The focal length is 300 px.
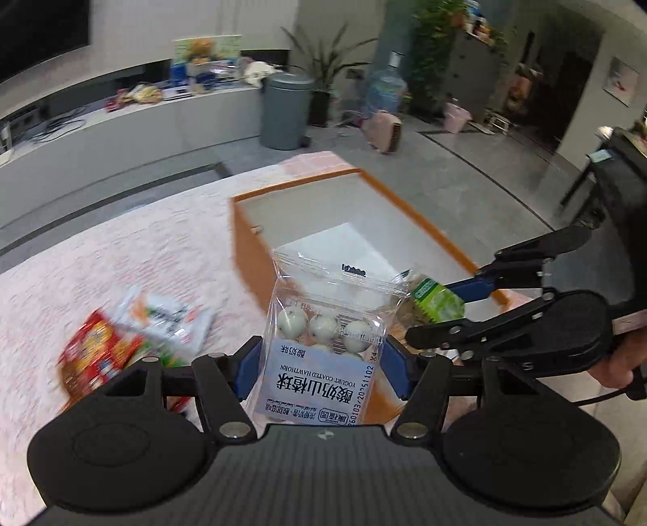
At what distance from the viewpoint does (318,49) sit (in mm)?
1525

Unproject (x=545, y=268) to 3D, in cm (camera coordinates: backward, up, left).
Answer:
(-15.4, 0.1, -14.1)

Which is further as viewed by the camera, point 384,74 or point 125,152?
point 384,74

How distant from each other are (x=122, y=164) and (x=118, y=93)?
1.299 feet

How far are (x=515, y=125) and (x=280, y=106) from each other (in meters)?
3.893

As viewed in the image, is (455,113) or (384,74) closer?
(384,74)

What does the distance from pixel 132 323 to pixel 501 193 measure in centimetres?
203.3

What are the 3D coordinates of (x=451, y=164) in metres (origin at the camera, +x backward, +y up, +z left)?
(-1.794, 0.703, -0.846)

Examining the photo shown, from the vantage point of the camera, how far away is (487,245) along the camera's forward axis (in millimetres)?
1261

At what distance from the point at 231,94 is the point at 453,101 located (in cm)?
203.3

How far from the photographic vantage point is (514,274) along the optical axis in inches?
7.12

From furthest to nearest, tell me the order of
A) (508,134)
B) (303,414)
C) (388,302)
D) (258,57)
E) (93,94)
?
(508,134)
(258,57)
(93,94)
(388,302)
(303,414)

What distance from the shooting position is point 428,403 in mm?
72

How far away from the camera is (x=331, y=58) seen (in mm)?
1460

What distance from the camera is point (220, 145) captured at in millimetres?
1456

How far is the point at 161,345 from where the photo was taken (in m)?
0.307

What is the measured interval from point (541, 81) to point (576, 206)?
284.2 centimetres

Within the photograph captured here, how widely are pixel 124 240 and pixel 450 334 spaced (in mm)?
471

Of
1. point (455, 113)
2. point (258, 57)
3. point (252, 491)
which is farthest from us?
point (455, 113)

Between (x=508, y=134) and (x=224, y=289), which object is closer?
(x=224, y=289)

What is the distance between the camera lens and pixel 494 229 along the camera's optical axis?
4.479ft

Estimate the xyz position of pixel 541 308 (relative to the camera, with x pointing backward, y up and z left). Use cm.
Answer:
(-13.0, -2.0, -11.7)

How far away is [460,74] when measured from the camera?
2.056 metres
